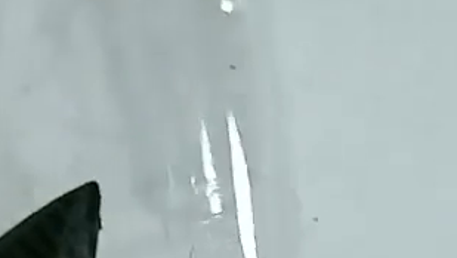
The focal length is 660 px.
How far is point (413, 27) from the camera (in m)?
0.224
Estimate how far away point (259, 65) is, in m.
0.218
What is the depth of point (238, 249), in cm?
23.8
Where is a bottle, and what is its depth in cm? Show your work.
Position in the image: (179, 37)
Edge pixels: (119, 108), (272, 70)
Span in pixels = sqrt((272 - 119)^2 + (108 - 70)^2) = 158 px
True span ≈ 5.2 cm
Distance = focal length * true span / span in pixels = 660 * 5.2 / 158 = 21.7 cm
